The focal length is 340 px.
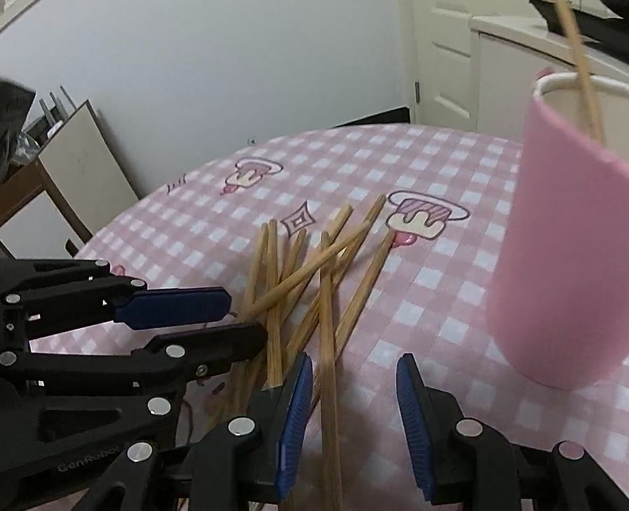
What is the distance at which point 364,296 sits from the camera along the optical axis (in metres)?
0.172

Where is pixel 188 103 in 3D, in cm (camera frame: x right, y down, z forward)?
(-54.6, -64.4, 129.7)

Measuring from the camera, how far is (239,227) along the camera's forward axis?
23.8cm

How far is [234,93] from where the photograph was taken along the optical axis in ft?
4.390

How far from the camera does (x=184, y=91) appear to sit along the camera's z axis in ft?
4.113

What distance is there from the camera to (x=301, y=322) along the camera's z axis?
0.168 meters

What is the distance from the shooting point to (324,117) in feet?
5.072

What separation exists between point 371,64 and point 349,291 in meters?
1.552

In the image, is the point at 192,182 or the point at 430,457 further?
the point at 192,182

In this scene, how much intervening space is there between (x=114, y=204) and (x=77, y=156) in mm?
260

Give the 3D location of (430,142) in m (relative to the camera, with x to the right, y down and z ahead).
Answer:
(0.093, -0.094, 0.262)

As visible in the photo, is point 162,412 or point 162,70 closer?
point 162,412

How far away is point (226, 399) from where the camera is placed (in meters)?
0.151

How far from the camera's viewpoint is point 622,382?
103 millimetres

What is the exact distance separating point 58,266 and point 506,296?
20.3 cm

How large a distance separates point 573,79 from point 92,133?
1406 millimetres

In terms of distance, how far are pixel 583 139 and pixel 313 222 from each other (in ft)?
0.576

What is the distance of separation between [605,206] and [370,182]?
0.186 meters

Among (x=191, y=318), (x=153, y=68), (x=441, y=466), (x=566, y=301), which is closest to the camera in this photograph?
(x=441, y=466)

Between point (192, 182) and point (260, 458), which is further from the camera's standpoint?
point (192, 182)

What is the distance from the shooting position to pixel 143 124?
4.189 ft

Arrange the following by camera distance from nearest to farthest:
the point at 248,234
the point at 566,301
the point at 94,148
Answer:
the point at 566,301, the point at 248,234, the point at 94,148

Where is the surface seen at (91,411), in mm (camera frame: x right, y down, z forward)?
(-60, 39, 70)
